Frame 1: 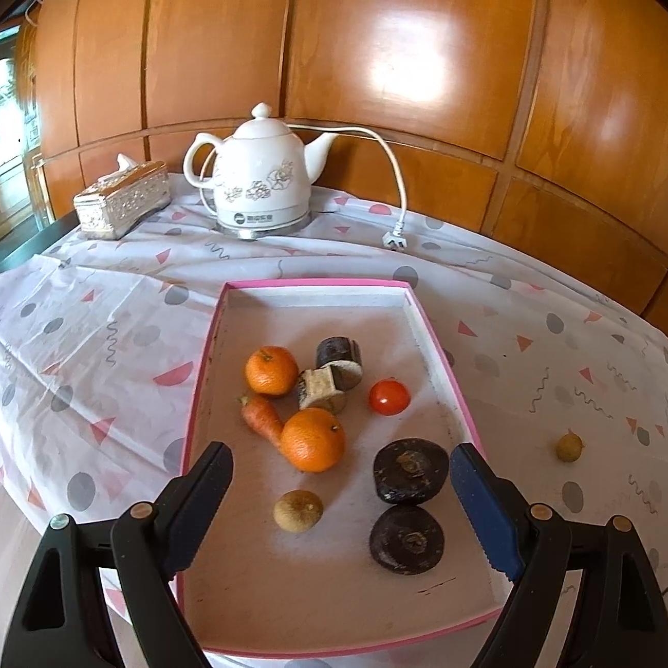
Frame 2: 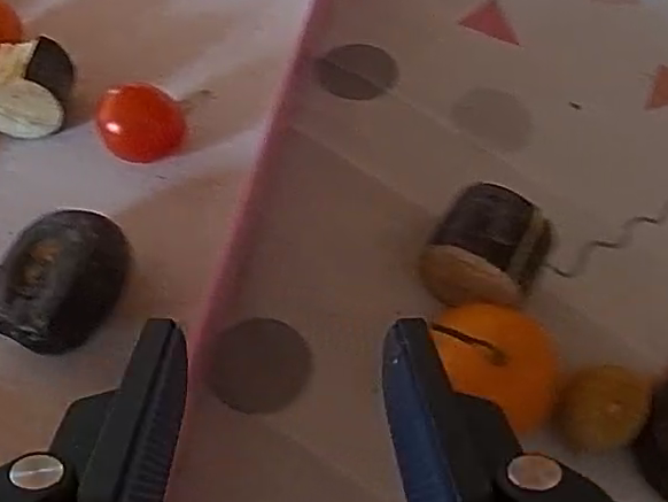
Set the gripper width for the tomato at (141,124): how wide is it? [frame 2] ~31 millimetres
